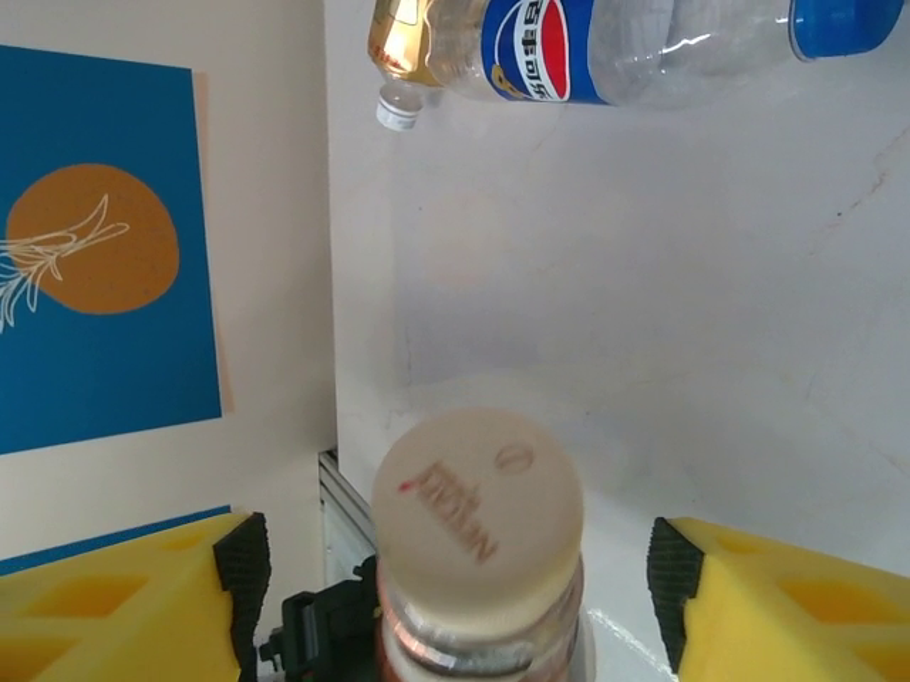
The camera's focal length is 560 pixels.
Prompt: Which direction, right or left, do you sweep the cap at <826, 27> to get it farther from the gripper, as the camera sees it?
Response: Right.

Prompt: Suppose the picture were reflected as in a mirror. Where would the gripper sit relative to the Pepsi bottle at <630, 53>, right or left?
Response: Right.

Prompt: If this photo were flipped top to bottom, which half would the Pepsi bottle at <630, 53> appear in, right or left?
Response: Right.

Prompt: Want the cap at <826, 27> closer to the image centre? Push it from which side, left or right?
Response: Right.

